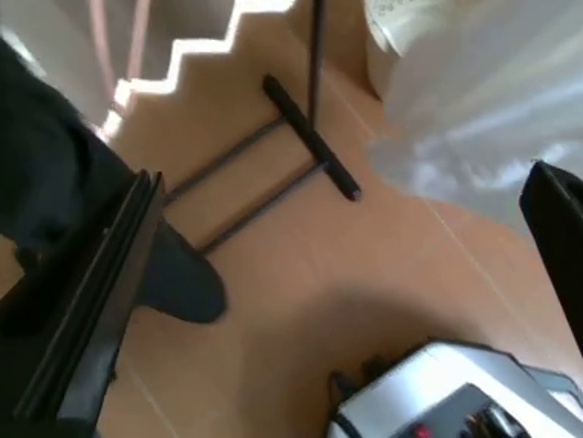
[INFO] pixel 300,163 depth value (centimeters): 132.0
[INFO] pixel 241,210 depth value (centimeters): 130.4
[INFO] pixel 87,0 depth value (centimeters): 95.4
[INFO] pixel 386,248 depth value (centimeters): 127.7
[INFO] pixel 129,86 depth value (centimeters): 128.4
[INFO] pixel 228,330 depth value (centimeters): 125.2
